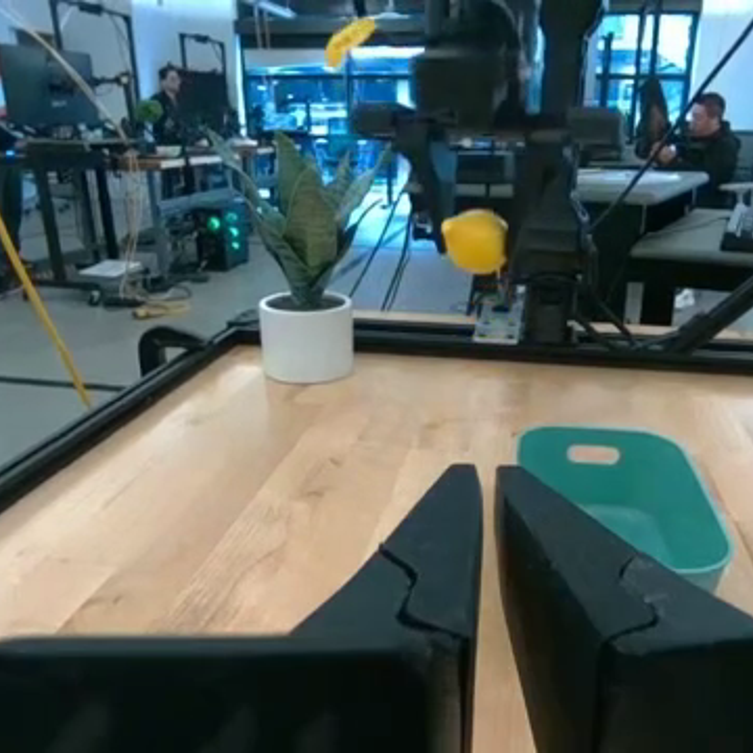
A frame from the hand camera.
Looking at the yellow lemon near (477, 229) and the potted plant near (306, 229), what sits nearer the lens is the yellow lemon.
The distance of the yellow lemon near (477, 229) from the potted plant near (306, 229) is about 9 inches.
